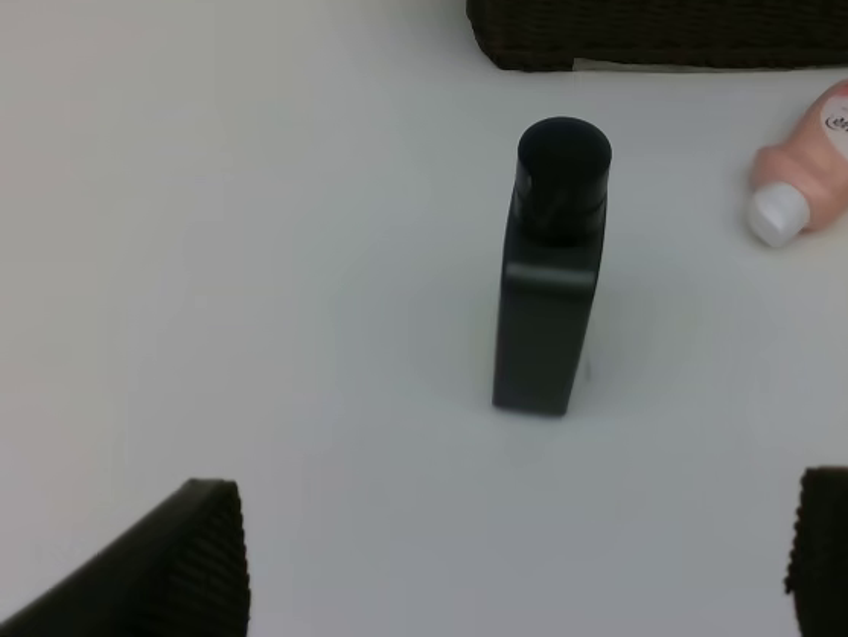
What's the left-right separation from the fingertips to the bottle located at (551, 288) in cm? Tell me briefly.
1.7 cm right or so.
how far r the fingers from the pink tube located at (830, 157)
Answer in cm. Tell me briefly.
The pink tube located at (830, 157) is 38.6 cm away.
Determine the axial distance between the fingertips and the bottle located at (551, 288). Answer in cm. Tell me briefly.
Approx. 18.9 cm.
